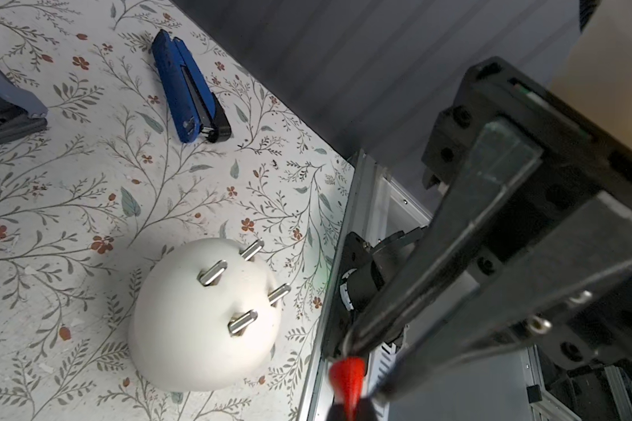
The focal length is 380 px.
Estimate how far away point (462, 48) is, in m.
0.615
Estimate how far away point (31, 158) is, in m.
0.350
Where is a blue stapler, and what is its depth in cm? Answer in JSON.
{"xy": [199, 116], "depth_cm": 47.9}
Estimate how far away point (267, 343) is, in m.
0.316
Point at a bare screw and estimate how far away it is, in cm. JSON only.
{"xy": [211, 275], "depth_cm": 28.4}
